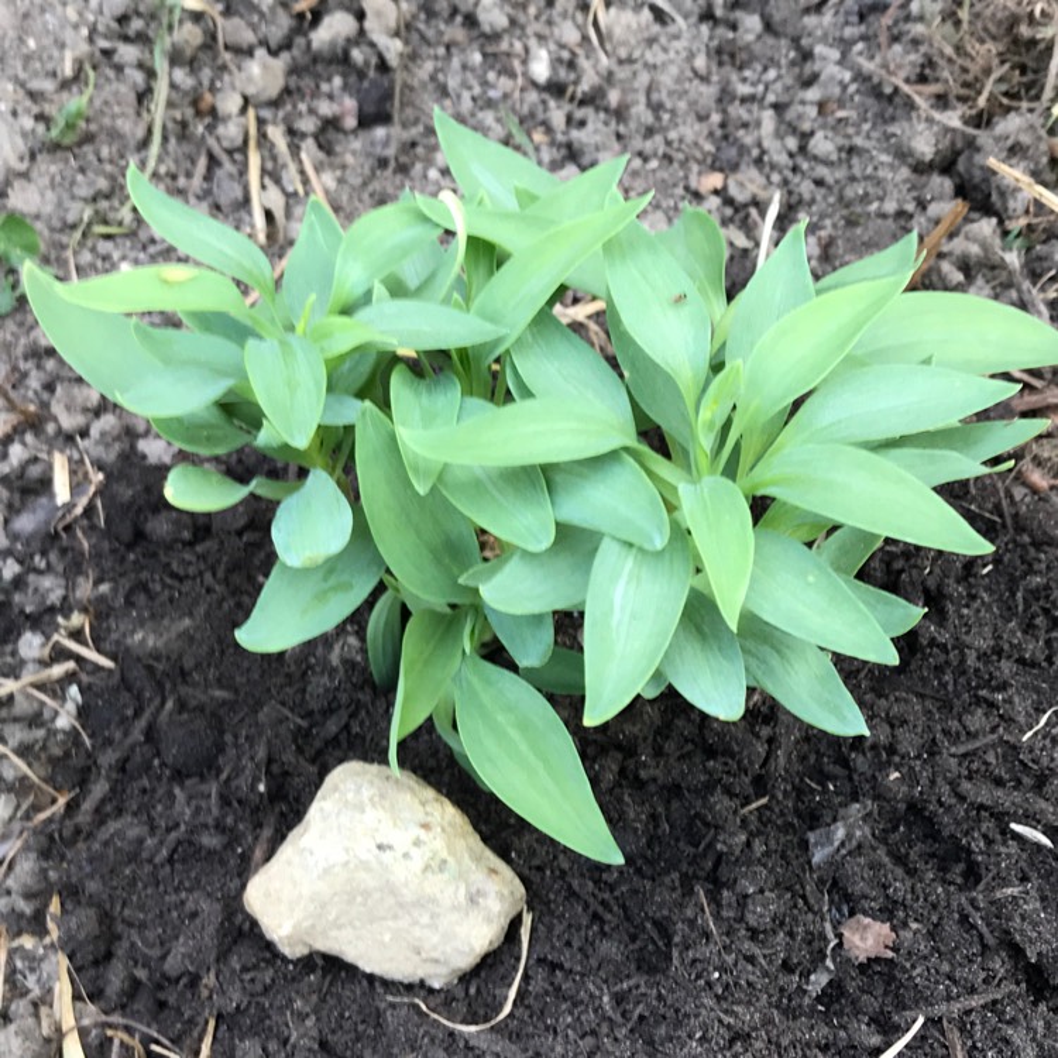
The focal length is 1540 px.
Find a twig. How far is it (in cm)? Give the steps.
Location: (509, 993)
Endpoints: (440, 1022), (532, 927)
Apparent size = sqrt((532 - 440)**2 + (1022 - 927)**2) = 132 px
True size ~ 4.9 cm
Distance from the camera = focal length * true size / apparent size = 1540 * 4.9 / 132 = 57.2 cm
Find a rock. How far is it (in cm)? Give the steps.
Location: (385, 880)
Endpoints: (272, 858), (521, 909)
Apparent size = sqrt((521 - 272)**2 + (909 - 858)**2) = 254 px
True size ~ 9.2 cm
Distance from the camera = focal length * true size / apparent size = 1540 * 9.2 / 254 = 55.8 cm
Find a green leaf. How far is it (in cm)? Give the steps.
Location: (865, 495)
Endpoints: (761, 461), (989, 543)
Apparent size = sqrt((989 - 761)**2 + (543 - 461)**2) = 242 px
True size ~ 7.5 cm
Distance from the camera = focal length * true size / apparent size = 1540 * 7.5 / 242 = 47.7 cm
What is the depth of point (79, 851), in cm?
59.0
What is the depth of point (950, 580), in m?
0.621
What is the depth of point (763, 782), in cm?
60.4
